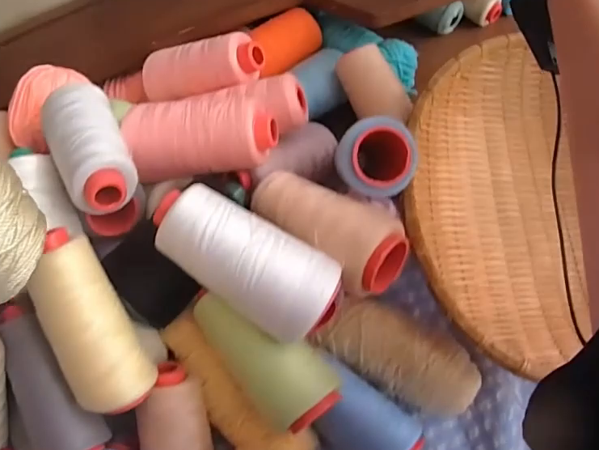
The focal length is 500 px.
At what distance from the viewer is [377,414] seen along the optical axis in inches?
12.77

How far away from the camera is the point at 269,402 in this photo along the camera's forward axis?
0.297 m

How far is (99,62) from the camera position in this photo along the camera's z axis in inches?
16.61

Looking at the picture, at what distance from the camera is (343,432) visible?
12.96 inches

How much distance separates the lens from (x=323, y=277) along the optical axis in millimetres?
271

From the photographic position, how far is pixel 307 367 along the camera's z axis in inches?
11.28

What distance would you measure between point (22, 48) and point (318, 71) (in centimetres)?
30.5

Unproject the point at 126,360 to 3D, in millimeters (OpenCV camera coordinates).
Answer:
(-97, 81, 268)

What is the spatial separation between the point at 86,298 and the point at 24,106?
0.186 meters

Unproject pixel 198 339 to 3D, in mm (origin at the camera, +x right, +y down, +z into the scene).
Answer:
(-65, 77, 320)

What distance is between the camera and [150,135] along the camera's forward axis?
1.064 feet

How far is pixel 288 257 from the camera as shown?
27.0 centimetres

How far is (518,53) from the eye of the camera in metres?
0.418

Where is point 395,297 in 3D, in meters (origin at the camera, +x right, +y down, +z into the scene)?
(0.076, 0.059, 0.392)
